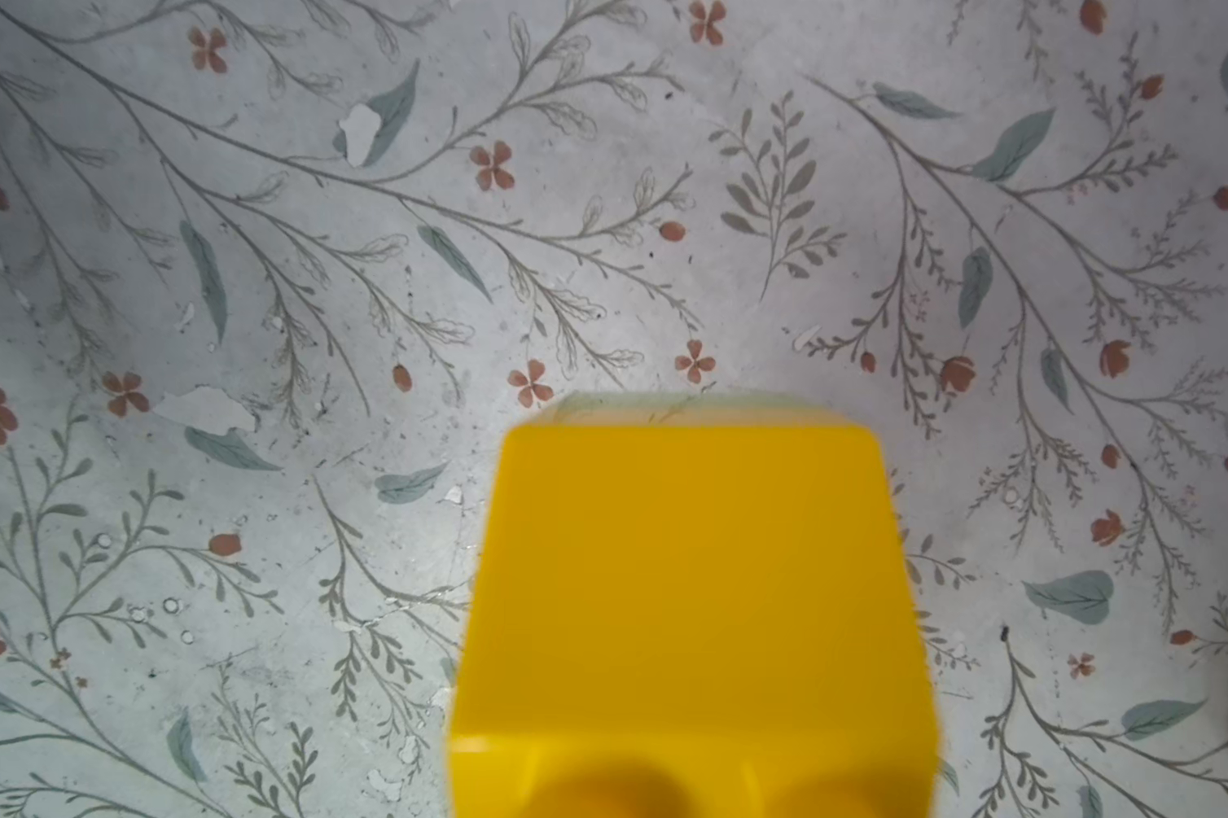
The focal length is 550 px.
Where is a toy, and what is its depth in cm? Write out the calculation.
Position in the image: (772, 750)
Edge pixels: (458, 686), (929, 686)
Span in the image = 929 - 458 = 471 px
Real span: about 5.1 cm
Depth = focal length * real span / span in the image = 550 * 5.1 / 471 = 6.0 cm
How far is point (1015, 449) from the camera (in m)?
0.19
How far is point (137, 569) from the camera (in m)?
0.19
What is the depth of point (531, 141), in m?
0.17
